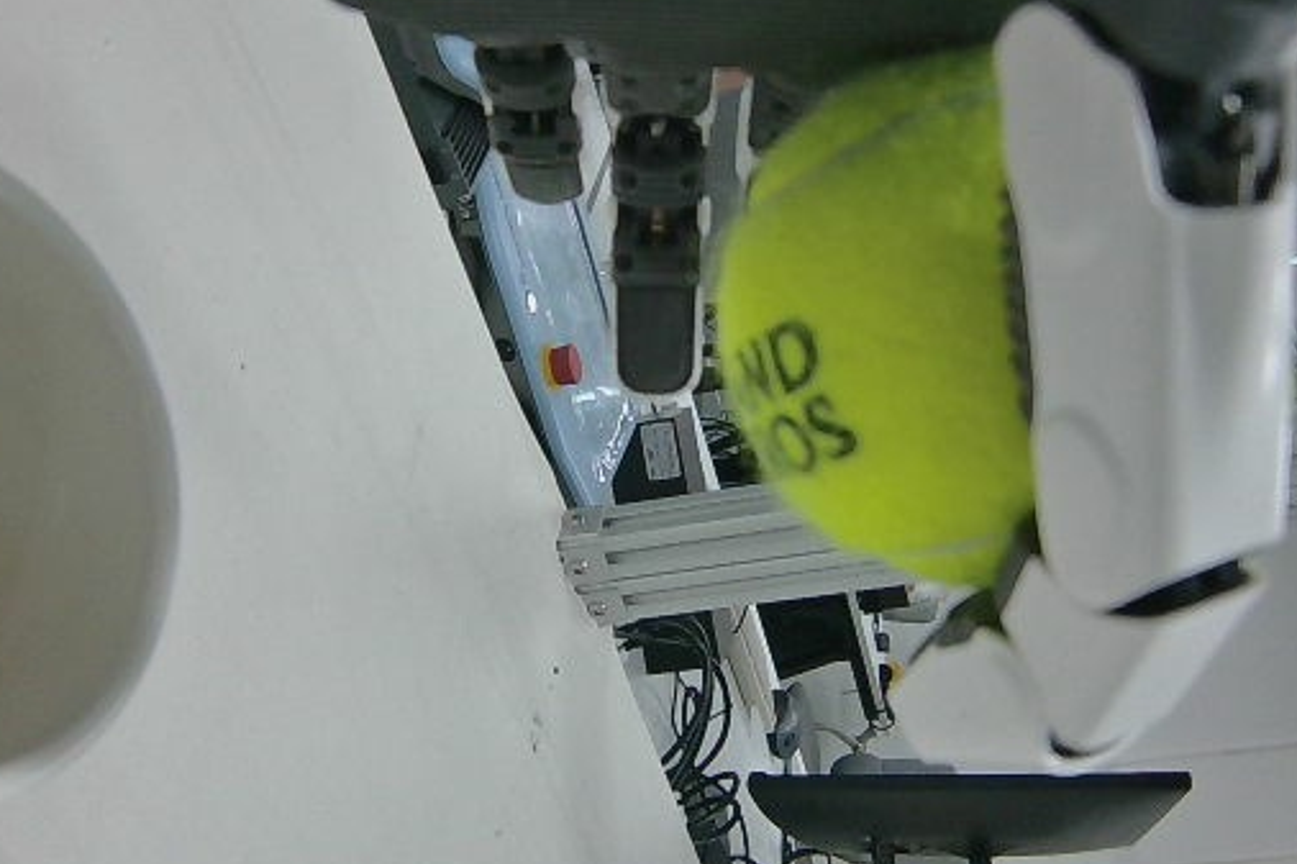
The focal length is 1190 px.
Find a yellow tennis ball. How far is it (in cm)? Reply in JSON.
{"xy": [859, 298], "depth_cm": 9.9}
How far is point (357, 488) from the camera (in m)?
0.43
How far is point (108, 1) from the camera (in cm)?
34.2
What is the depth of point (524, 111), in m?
0.19
